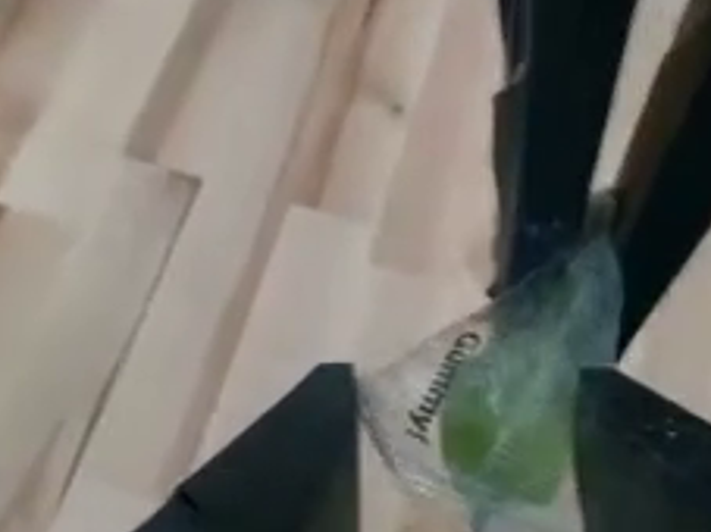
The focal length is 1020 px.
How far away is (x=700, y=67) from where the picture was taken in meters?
0.12

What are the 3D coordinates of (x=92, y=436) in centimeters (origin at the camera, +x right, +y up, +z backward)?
(-10.9, -7.0, -42.4)

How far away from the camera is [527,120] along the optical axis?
0.12m

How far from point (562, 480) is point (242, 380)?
1.104 feet

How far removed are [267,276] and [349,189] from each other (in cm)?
6.4

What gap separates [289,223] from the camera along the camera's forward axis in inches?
19.12

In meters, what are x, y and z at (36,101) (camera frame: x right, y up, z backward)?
(-0.159, 0.082, -0.506)

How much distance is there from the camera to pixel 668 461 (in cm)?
8.2

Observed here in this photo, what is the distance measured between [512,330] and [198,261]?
36.0cm

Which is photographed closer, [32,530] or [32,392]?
[32,530]

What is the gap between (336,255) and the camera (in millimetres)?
480

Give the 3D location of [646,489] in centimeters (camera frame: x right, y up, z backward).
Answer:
(2.4, -1.9, -8.4)

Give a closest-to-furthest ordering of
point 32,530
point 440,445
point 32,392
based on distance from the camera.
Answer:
1. point 440,445
2. point 32,530
3. point 32,392

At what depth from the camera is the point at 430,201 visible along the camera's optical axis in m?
0.50

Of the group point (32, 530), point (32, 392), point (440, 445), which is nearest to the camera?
point (440, 445)

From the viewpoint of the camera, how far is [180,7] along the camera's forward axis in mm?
548

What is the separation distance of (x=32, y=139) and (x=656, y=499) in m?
0.46

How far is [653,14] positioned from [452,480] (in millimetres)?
522

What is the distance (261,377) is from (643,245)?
332 millimetres

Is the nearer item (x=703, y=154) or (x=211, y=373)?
(x=703, y=154)

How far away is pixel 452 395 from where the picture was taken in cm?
11.8

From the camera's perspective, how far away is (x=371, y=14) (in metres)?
0.56

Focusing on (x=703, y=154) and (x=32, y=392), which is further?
(x=32, y=392)
